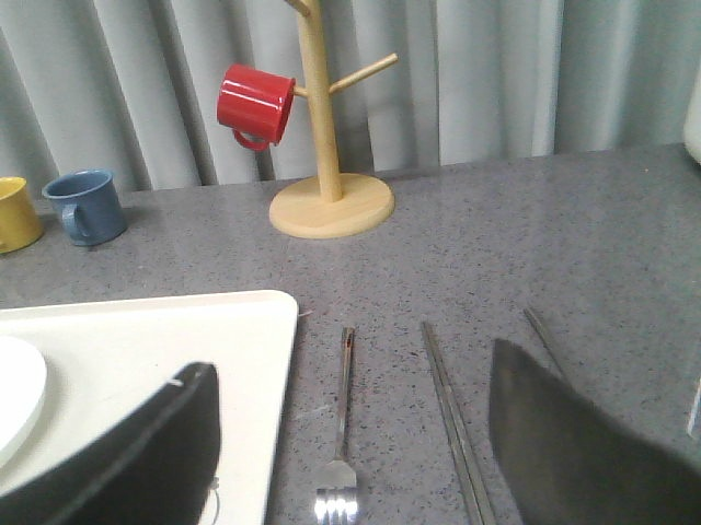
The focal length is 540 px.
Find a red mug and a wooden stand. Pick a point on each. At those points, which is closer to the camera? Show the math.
Red mug: pixel (254, 103), depth ≈ 54.6 cm
Wooden stand: pixel (330, 205), depth ≈ 62.5 cm
Depths: 54.6 < 62.5
Closer: red mug
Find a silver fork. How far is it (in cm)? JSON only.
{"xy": [336, 481], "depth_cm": 33.2}
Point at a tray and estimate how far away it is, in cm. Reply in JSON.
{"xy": [111, 352], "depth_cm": 45.3}
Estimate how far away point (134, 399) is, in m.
0.404
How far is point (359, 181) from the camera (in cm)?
67.3
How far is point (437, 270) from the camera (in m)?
0.512
